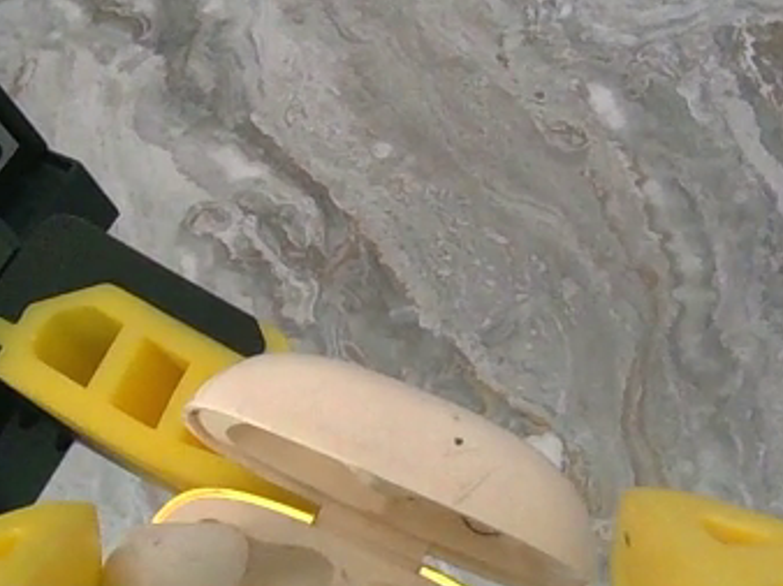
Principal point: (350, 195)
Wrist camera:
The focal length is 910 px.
Q: Identify the lid and give its position relative to the camera as x, y, z in cm, using the axes x right, y forward, z up.
A: -0.1, 9.9, -2.6
